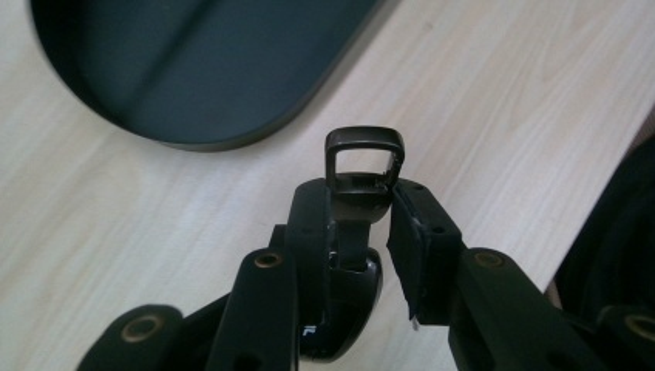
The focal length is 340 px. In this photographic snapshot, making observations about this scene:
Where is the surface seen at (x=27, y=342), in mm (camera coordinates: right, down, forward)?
(-161, 84, 179)

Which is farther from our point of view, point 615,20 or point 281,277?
point 615,20

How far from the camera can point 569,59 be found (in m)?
0.217

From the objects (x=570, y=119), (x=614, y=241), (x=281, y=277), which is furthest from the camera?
(x=614, y=241)

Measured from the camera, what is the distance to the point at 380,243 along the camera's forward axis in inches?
7.83

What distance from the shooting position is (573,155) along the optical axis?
0.213 metres

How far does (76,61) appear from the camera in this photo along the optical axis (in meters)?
0.182

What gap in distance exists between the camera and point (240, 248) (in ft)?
0.629

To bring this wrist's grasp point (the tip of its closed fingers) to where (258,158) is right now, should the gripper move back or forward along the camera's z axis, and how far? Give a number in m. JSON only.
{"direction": "forward", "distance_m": 0.081}

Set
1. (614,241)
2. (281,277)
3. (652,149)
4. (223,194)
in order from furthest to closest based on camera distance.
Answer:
1. (652,149)
2. (614,241)
3. (223,194)
4. (281,277)

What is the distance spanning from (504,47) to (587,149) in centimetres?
8.5

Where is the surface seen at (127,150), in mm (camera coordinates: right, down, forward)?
(-113, -20, 188)

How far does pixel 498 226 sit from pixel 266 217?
141 mm

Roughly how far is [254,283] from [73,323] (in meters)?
0.180

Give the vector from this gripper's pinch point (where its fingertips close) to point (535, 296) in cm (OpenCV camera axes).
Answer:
(2.8, 1.3, -5.3)

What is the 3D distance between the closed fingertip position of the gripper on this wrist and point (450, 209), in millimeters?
112

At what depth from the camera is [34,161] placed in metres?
0.183

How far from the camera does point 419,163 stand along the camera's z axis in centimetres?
20.4

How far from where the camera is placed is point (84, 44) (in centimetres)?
18.5

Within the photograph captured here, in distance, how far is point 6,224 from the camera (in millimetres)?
181

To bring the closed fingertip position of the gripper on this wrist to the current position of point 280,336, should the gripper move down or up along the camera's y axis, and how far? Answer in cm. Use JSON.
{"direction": "down", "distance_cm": 1.6}

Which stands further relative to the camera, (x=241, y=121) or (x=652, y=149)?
(x=652, y=149)

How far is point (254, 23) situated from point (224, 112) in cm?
5.5

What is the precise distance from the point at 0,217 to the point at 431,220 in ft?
0.740

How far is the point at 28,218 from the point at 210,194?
98 millimetres

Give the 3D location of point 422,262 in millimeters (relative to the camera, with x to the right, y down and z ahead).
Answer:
(22, 18, 77)

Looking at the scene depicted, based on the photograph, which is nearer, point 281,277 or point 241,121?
point 281,277
